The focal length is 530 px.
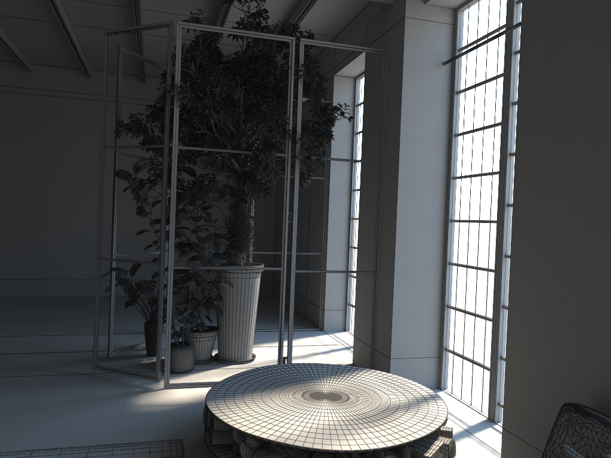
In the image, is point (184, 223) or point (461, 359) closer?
point (461, 359)

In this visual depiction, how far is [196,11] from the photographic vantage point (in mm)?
6995

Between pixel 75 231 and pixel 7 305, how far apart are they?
185cm

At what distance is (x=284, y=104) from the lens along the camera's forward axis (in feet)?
18.4

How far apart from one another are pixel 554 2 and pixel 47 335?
6.66 meters

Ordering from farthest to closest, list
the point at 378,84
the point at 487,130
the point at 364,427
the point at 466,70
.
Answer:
the point at 378,84, the point at 466,70, the point at 487,130, the point at 364,427

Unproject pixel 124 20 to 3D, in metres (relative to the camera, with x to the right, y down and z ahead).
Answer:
(-2.54, -2.93, 7.42)

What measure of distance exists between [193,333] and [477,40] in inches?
161

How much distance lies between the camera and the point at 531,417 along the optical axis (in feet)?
10.5

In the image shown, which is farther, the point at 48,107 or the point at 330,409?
the point at 48,107

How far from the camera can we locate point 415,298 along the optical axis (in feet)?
17.0

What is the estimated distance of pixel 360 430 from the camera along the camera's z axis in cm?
320

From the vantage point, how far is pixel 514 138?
4340 mm

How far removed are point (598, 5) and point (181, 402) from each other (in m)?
4.17

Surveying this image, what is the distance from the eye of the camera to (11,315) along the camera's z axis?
8.02m

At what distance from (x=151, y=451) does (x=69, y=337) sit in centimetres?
375

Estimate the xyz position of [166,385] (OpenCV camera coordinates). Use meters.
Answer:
(-1.30, 1.46, 4.92)

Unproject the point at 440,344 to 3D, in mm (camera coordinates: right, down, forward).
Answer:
(1340, 1150, 5271)

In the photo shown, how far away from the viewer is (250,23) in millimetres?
5415

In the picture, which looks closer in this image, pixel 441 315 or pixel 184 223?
pixel 441 315

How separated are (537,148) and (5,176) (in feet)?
31.3

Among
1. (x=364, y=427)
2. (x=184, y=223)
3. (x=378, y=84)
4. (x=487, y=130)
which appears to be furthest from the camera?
(x=184, y=223)

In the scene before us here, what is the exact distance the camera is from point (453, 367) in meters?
5.09
